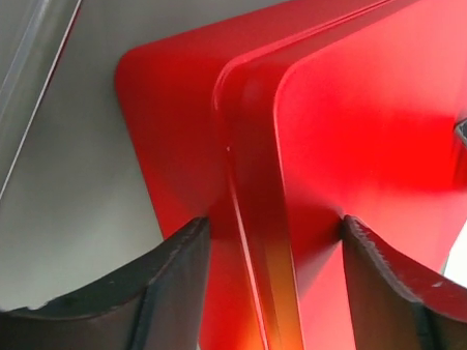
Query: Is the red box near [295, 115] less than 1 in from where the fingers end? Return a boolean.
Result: False
